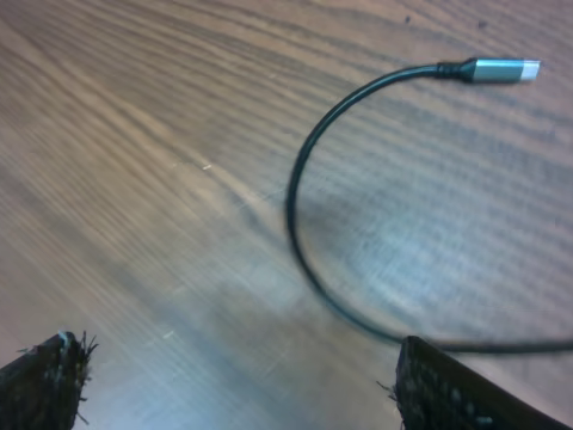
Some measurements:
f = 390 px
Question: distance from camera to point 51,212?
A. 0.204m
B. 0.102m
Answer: A.

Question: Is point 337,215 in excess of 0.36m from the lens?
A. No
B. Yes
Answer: A.

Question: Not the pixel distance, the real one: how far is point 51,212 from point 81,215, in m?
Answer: 0.019m

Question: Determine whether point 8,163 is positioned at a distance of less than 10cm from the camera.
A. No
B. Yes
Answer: A.

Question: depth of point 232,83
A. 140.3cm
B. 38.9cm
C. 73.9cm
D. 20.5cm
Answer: D.

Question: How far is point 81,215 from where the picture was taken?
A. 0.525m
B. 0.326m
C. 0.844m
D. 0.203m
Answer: D.

